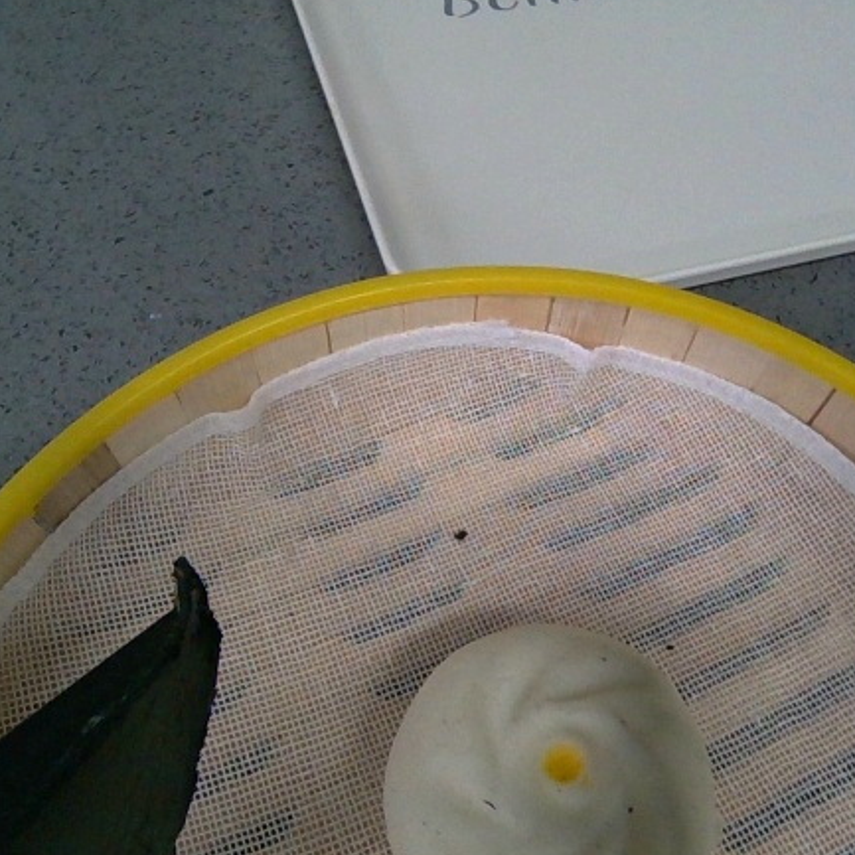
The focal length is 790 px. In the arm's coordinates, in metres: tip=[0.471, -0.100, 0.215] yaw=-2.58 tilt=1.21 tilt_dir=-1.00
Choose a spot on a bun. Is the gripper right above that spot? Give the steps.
Bun: at (551, 800)
Spot straight below the gripper: (525, 721)
Gap right in the picture ≈ 0.004 m
Gap up in the picture ≈ -0.012 m
Picture right, in the arm's axes = (cos(yaw), sin(yaw)) = (cos(-2.58), sin(-2.58)) = (-0.846, -0.533)
Picture up, in the arm's axes = (-sin(yaw), cos(yaw)) = (0.533, -0.846)
Move = gap right × picture right + gap up × picture up = 0.004 × (-0.846, -0.533) + (-0.012) × (0.533, -0.846) = (-0.010, 0.008) m
New position = tip + move = (0.471, -0.100) + (-0.010, 0.008) = (0.461, -0.092) m
Distance to move = √((-0.010)² + 0.008²) = 0.013 m
Lined up (within 0.02 m)? 0.013 < 0.02, so yes
